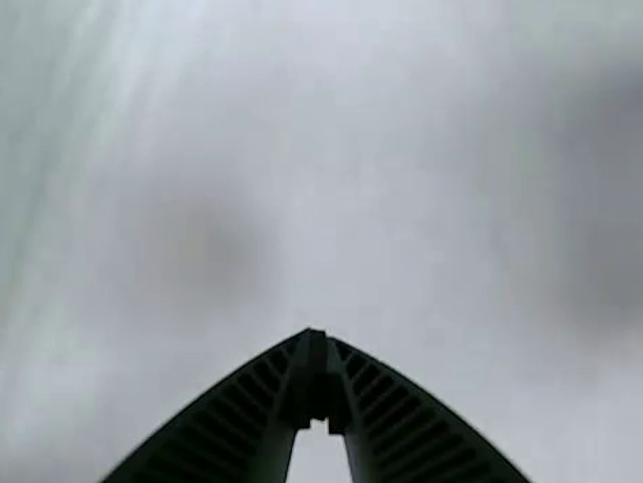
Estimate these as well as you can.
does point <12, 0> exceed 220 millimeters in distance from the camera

no

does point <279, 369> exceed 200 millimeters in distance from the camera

no

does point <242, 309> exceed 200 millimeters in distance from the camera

no

